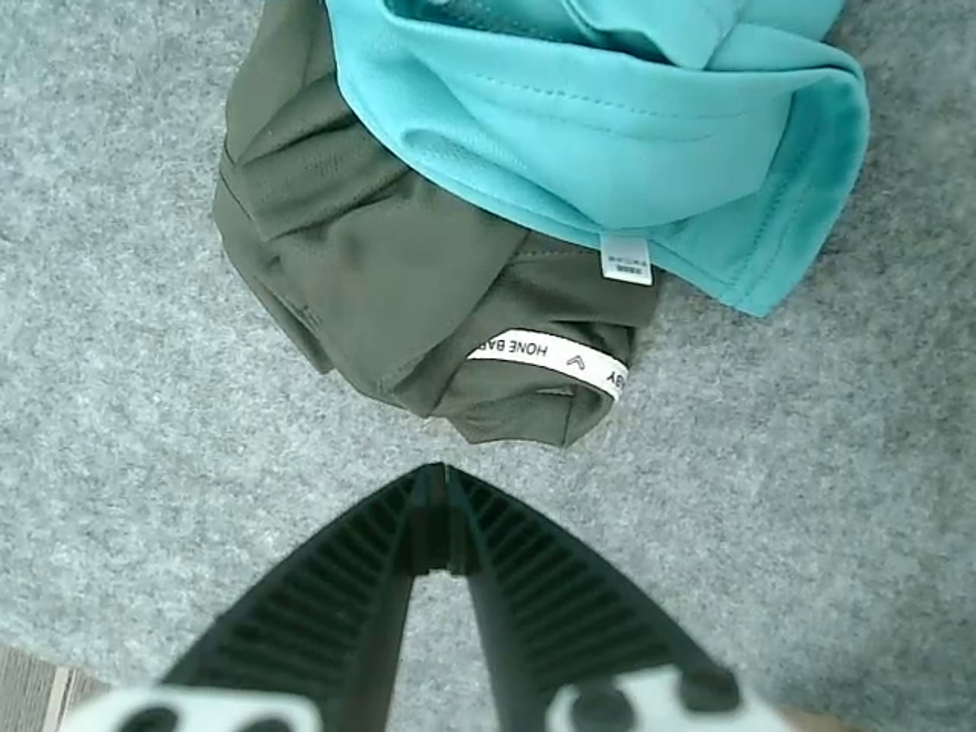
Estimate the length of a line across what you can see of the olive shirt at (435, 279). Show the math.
Physical size ≈ 14.2 cm
Endpoints: (226, 111), (604, 414)
Apparent size = √((604 - 226)² + (414 - 111)²) = 484 px
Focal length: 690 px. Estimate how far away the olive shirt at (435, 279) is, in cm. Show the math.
Depth = focal length × physical size / apparent size = 690 × 14.2 / 484 = 20.2 cm
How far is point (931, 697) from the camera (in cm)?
23.8
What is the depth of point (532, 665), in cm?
8.4
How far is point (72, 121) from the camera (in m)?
0.219
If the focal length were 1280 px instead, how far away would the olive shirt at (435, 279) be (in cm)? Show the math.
Depth = focal length × physical size / apparent size = 1280 × 14.2 / 484 = 37.6 cm
